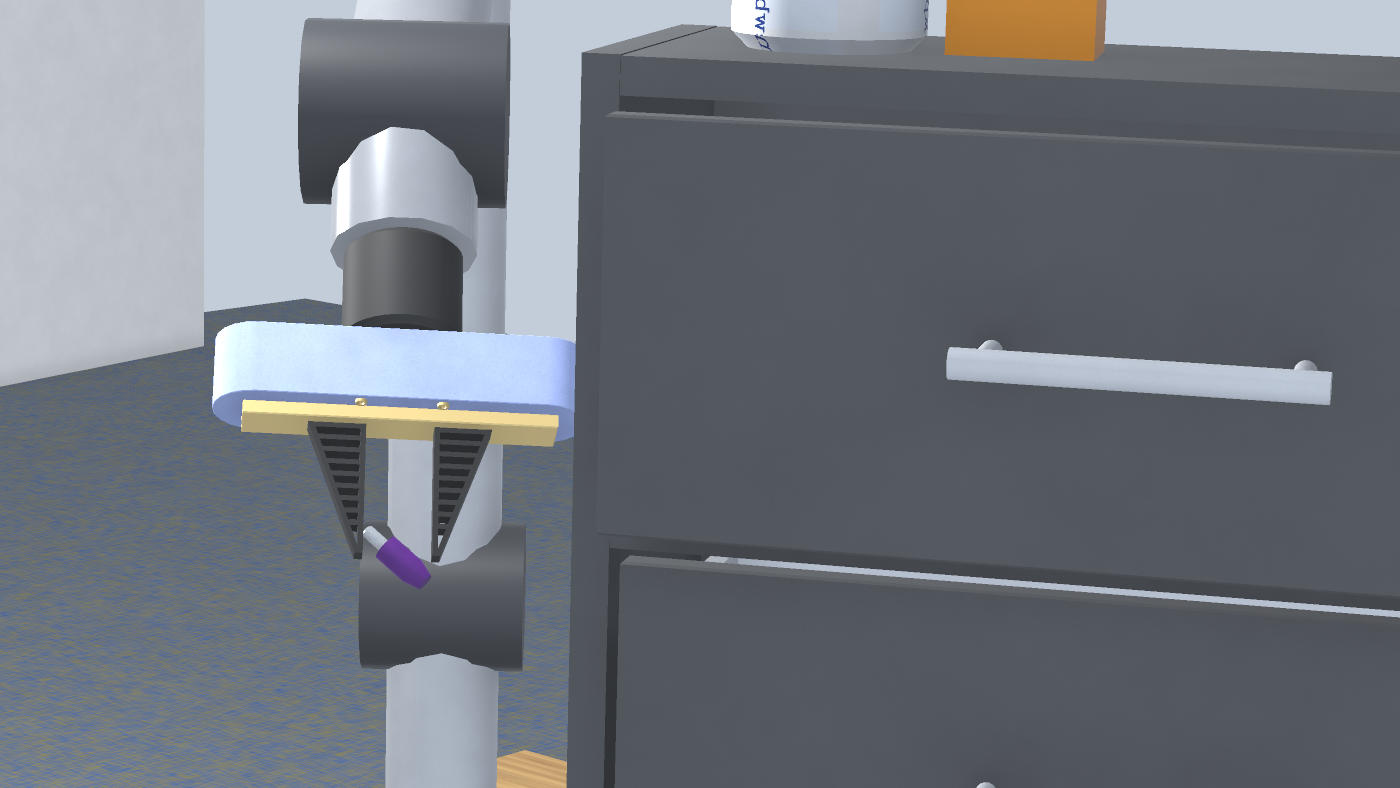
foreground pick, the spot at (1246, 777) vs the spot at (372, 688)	the spot at (1246, 777)
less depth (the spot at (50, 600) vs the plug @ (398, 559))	the plug @ (398, 559)
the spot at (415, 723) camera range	1.87 m
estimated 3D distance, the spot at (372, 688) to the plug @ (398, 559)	3.25 m
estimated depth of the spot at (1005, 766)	1.25 m
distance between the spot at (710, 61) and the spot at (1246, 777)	0.32 m
